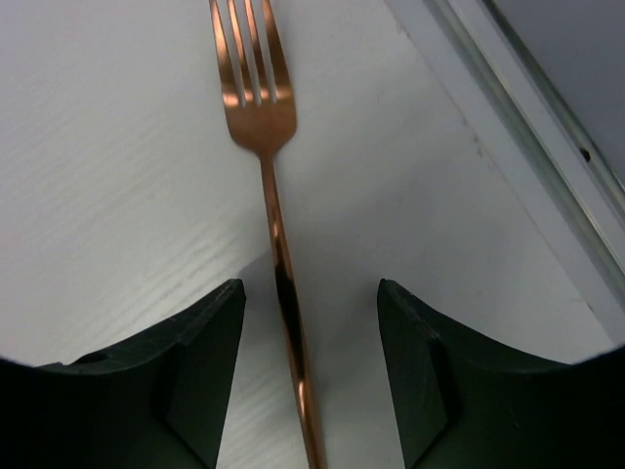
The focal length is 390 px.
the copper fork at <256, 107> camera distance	143 mm
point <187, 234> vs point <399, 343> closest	point <399, 343>
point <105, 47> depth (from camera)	148 mm
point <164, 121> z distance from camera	149 mm
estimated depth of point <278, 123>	144 mm
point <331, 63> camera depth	150 mm
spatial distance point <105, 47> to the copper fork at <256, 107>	65 mm
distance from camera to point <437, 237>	153 mm
